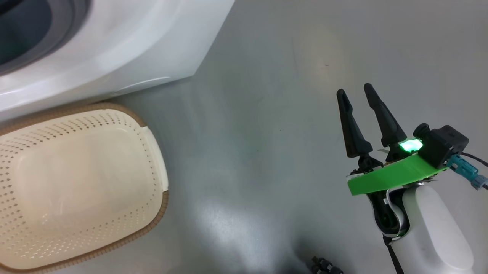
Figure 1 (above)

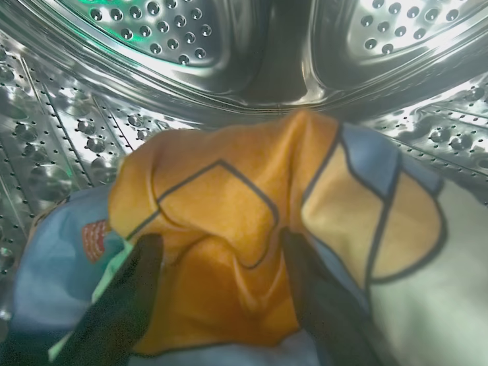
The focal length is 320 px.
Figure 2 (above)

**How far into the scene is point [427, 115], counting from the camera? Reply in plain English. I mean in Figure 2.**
Its depth is about 258 mm.

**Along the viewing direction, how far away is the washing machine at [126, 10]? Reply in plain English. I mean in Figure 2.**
It's about 218 mm away.

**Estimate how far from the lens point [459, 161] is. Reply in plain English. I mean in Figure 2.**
Roughly 234 mm from the viewpoint.

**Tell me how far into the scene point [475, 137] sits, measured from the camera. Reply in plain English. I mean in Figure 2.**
Close to 231 mm.

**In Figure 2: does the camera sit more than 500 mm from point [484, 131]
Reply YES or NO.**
NO

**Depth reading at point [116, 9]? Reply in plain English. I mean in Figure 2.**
The camera is 218 mm from point [116, 9].

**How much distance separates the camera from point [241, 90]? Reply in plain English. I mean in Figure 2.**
Its depth is about 271 mm.

